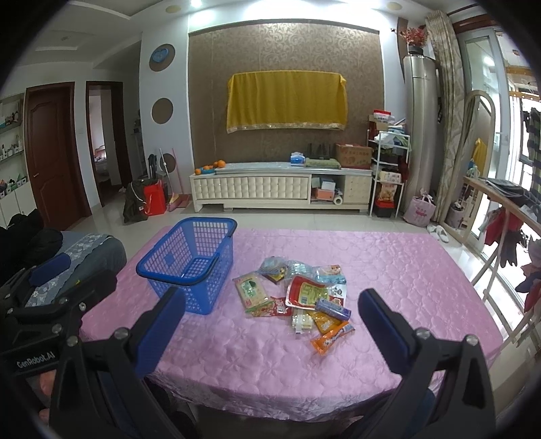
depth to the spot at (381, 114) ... 156.6 centimetres
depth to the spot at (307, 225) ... 166.9 centimetres
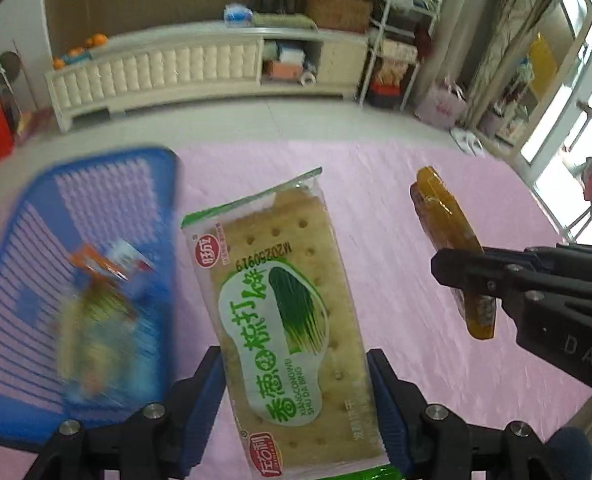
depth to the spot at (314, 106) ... 151.5 centimetres
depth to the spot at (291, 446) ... 8.4 centimetres
